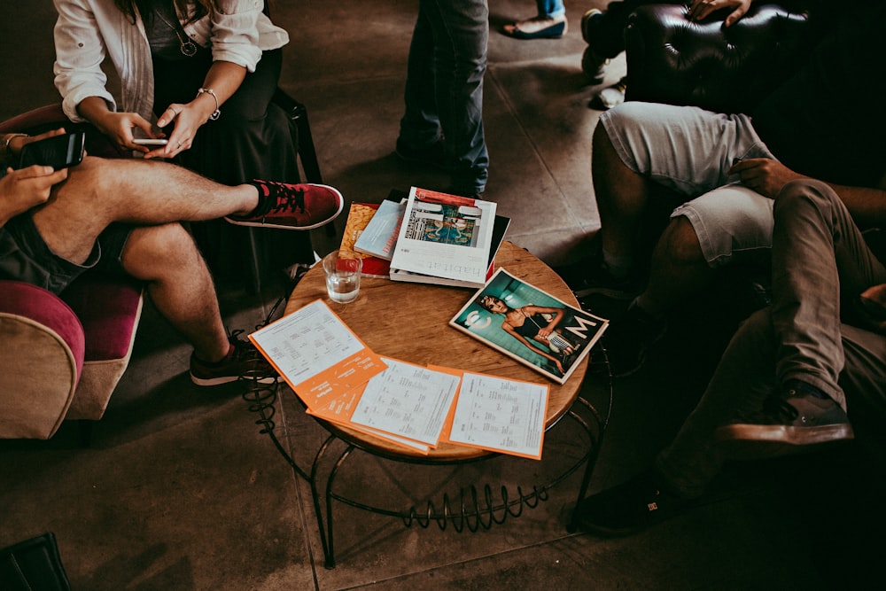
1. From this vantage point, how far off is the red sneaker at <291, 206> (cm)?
It's 179.0 cm away.
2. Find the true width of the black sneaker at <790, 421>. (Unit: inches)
About 3.9 in across.
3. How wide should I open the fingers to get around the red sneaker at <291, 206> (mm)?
I'd estimate 109 mm.
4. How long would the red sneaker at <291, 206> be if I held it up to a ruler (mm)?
Around 292 mm long.
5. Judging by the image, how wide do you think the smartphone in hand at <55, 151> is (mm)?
67 mm wide.
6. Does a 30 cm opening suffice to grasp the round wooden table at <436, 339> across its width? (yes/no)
No.
